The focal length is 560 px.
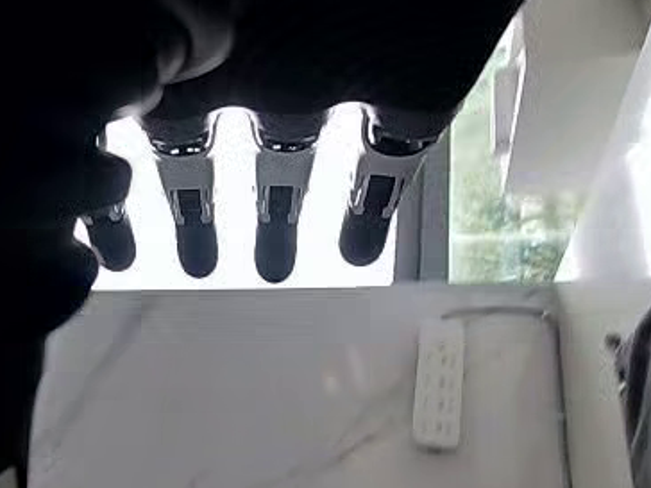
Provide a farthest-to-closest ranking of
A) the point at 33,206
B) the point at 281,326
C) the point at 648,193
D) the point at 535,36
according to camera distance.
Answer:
the point at 281,326 → the point at 535,36 → the point at 648,193 → the point at 33,206

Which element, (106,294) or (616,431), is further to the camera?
(106,294)

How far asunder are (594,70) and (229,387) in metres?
0.699

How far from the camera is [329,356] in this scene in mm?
985

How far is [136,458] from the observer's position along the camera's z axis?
2.971 feet

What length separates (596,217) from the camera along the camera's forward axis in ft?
2.663

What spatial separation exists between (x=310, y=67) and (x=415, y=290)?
3.186ft

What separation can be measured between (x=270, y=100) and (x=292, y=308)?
968 mm

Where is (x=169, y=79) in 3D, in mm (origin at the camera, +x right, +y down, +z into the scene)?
(-19, -20, 71)

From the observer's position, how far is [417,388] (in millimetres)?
911

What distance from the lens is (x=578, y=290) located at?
0.881 m

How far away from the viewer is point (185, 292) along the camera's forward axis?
110.2 cm

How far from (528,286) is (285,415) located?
1.499 ft

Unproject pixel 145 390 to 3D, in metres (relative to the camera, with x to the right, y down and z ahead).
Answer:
(-0.332, 0.269, 0.980)

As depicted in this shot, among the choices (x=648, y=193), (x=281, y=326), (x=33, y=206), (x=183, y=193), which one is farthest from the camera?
(x=281, y=326)

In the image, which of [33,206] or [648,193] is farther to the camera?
[648,193]

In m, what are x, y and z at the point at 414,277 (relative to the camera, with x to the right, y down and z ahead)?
(0.202, 0.084, 1.368)

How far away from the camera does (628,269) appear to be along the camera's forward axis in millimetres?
670

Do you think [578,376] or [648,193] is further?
[578,376]

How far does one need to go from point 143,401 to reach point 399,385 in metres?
0.459

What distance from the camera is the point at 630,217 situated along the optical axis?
677 millimetres

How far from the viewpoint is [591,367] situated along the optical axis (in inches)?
30.93

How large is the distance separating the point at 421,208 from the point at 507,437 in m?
0.683
